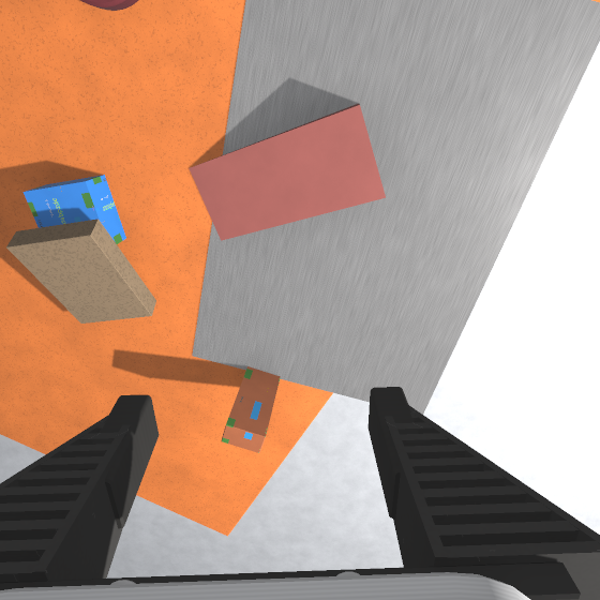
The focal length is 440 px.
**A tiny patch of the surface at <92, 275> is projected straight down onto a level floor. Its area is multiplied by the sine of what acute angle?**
64 degrees.

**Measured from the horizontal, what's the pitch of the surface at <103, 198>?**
90 degrees.

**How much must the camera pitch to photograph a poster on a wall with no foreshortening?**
64 degrees.

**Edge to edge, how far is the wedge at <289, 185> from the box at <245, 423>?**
16.7 cm.

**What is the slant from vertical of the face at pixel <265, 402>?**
0 degrees.

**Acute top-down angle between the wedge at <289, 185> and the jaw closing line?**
19 degrees.

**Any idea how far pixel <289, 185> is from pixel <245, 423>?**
25.2 cm.

